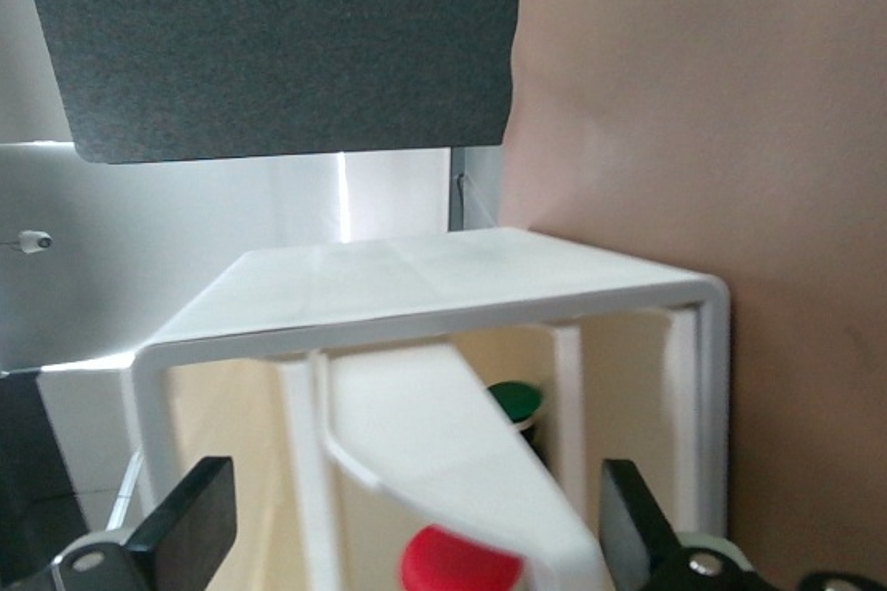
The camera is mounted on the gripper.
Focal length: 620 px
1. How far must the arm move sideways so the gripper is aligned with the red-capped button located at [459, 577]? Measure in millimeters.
11 millimeters to the right
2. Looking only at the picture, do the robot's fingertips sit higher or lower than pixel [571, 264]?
lower
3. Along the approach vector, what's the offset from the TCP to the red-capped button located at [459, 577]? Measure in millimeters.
31 millimeters
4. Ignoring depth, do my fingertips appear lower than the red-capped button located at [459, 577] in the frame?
no
